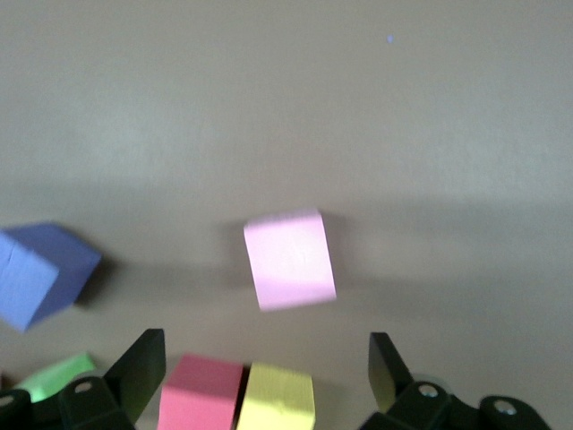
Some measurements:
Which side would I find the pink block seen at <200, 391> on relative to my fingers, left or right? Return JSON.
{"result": "left"}
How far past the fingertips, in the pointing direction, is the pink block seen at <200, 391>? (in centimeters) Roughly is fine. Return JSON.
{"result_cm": 11}
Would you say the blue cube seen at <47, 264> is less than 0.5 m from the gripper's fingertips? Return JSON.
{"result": true}
